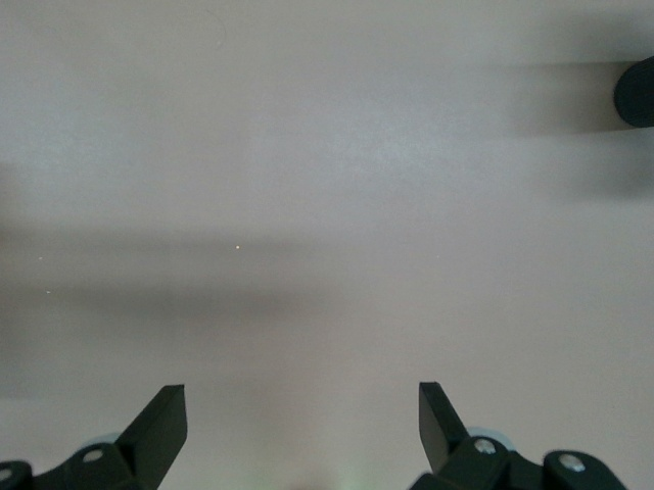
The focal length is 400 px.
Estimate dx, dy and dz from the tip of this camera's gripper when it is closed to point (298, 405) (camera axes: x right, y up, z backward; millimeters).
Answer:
(-41, -208, -498)

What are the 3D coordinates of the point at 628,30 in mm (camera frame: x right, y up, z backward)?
(435, 315, -571)

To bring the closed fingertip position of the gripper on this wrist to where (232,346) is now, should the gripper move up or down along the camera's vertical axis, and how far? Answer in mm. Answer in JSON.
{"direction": "down", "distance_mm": 104}

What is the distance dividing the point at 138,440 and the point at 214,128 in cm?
54.5

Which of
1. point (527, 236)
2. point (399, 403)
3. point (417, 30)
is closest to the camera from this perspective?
point (417, 30)

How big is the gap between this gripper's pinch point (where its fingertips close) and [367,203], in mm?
469

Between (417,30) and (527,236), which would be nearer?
(417,30)

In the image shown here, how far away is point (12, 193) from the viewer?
1.984 feet

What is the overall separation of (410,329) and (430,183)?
235 millimetres

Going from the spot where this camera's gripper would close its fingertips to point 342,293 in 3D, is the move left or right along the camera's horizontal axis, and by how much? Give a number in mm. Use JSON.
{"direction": "right", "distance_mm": 32}

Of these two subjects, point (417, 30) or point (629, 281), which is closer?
point (417, 30)

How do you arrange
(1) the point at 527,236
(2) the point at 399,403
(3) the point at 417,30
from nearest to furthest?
(3) the point at 417,30
(1) the point at 527,236
(2) the point at 399,403

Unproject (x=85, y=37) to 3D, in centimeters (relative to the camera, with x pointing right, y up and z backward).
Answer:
(-35.6, 30.6, -57.1)

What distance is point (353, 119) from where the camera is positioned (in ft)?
1.939

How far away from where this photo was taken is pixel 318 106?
58.8 centimetres

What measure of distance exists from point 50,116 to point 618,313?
94.2 centimetres

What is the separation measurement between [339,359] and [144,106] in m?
0.496

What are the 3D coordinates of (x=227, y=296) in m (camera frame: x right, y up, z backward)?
(-0.163, -0.080, -0.632)

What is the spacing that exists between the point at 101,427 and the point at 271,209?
47.5 centimetres

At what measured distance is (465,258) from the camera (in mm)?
624

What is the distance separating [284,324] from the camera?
2.098 feet

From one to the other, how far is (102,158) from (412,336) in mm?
558

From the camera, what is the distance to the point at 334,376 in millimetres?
654

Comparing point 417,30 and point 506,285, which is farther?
point 506,285

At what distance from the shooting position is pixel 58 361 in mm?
648

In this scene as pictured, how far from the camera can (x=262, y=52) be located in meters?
0.576

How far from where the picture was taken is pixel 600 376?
0.654 metres
